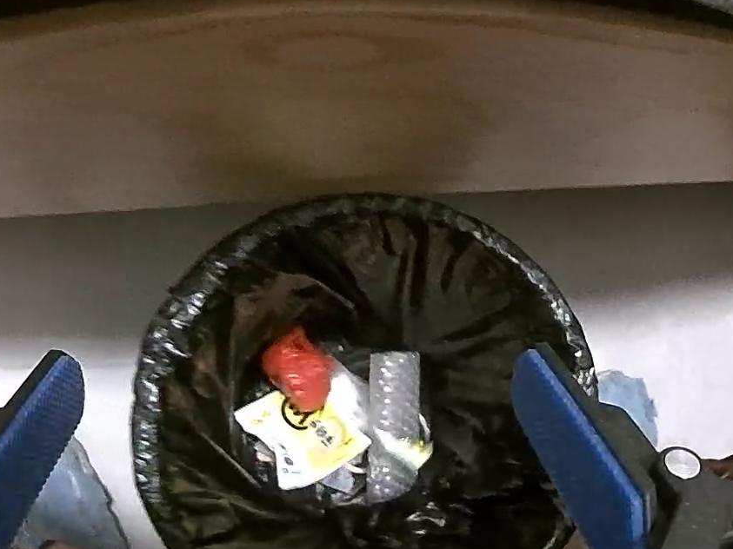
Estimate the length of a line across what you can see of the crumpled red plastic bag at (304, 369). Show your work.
True size ≈ 5.3 cm
Endpoints: (279, 390), (324, 353)
Size in pixels = √((324 − 279)² + (390 − 353)²) = 58 px
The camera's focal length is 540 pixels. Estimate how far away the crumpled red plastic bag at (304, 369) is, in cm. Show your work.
Depth = focal length × true size / size in pixels = 540 × 5.3 / 58 = 49.3 cm
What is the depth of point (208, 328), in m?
0.313
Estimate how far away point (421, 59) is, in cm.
20.9
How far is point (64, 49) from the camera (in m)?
0.187
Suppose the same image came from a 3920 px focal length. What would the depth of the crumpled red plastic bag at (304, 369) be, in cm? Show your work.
Depth = focal length × true size / size in pixels = 3920 × 5.3 / 58 = 358.2 cm
